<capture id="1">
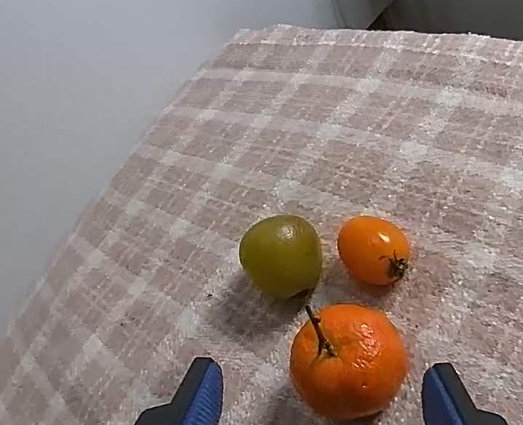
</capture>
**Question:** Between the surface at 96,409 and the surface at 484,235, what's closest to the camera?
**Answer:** The surface at 484,235 is closer to the camera.

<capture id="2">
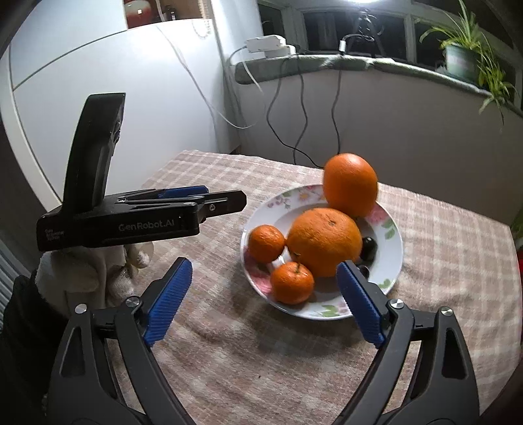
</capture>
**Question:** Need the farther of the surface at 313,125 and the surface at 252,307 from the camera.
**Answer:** The surface at 313,125 is the farther one.

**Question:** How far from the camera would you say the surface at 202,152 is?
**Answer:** 48.3 cm or so.

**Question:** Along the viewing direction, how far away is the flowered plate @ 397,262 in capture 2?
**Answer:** About 16.6 cm.

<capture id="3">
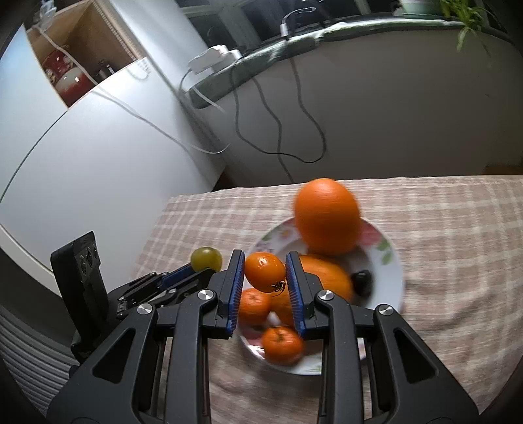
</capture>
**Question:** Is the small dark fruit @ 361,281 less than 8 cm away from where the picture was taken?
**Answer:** no

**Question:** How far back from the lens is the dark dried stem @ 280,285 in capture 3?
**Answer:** I'd estimate 12.2 cm.

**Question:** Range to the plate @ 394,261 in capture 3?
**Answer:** Roughly 15.5 cm from the viewpoint.

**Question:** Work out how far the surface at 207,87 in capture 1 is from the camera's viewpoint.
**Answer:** About 31.9 cm from the camera.

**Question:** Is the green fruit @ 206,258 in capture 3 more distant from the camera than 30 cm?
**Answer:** no

